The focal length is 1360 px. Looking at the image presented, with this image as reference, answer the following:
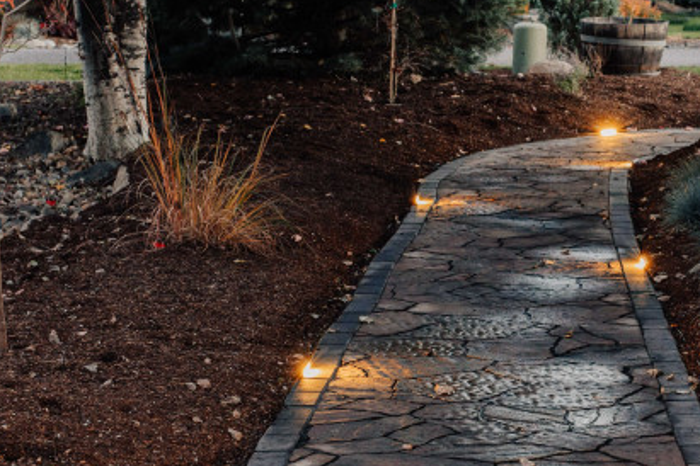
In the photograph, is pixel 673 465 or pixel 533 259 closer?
pixel 673 465

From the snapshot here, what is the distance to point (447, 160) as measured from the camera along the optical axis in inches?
488

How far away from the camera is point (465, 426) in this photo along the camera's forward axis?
5721 mm

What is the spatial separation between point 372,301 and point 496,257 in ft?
4.25

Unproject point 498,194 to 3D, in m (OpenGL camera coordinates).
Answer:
(1.17, 0.30, -10.69)

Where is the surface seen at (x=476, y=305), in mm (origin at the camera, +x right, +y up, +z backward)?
(702, -402, -7549)

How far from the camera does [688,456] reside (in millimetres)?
5295

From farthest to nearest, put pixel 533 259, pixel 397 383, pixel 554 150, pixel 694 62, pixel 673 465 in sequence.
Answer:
pixel 694 62 > pixel 554 150 > pixel 533 259 > pixel 397 383 > pixel 673 465

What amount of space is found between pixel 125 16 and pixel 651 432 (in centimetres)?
570

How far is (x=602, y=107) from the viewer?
1584cm

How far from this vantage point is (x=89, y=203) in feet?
31.9

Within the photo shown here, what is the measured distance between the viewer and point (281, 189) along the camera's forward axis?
9687mm

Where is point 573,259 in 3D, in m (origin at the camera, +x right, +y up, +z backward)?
(1.42, -0.17, -8.58)

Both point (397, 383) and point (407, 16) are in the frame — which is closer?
point (397, 383)

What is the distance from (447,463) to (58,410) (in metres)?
1.51

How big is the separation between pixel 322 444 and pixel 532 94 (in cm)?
1035

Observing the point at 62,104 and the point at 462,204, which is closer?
the point at 462,204

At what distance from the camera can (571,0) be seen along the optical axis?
21161 mm

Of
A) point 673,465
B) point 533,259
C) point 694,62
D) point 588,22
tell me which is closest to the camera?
point 673,465

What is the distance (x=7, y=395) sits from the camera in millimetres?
5468

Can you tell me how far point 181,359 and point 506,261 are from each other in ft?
9.49

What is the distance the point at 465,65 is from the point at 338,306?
8779mm

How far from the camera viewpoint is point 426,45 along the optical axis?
50.4ft
